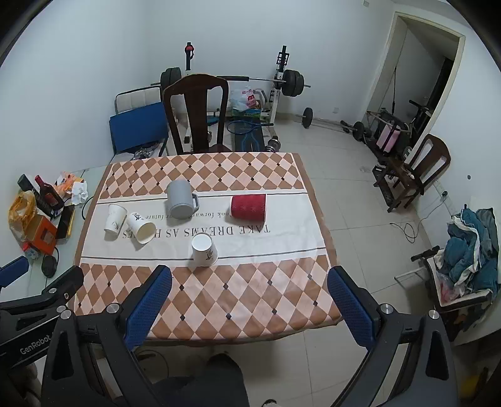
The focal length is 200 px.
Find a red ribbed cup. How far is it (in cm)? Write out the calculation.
Location: (248, 206)
Opposite edges: (230, 208), (265, 209)
Apparent span = √((265 − 230)² + (209 − 208)²) = 35 px
Physical span ≈ 10.3 cm
Depth = focal length × physical span / apparent span = 200 × 10.3 / 35 = 58.9 cm
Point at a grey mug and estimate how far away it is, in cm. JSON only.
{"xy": [180, 200], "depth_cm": 54.8}
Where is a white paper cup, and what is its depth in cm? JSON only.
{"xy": [114, 221], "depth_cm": 50.9}
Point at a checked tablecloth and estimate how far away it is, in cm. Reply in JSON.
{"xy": [219, 291], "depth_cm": 48.0}
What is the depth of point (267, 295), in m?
0.49
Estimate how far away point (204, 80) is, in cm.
97.4
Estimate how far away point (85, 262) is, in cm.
46.3
